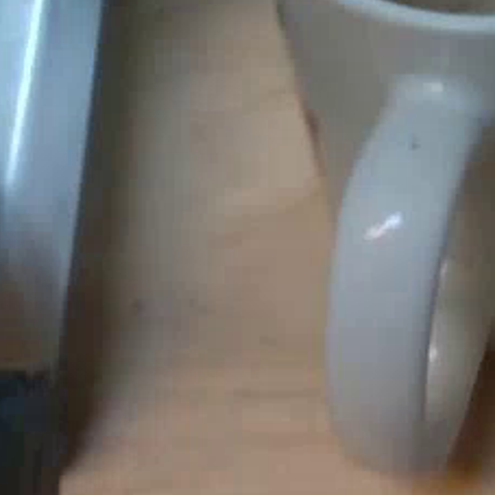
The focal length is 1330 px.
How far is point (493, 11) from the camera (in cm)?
28.9
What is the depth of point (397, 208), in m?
0.185
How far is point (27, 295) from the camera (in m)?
0.237
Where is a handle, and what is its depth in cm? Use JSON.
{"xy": [408, 341], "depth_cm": 18.6}
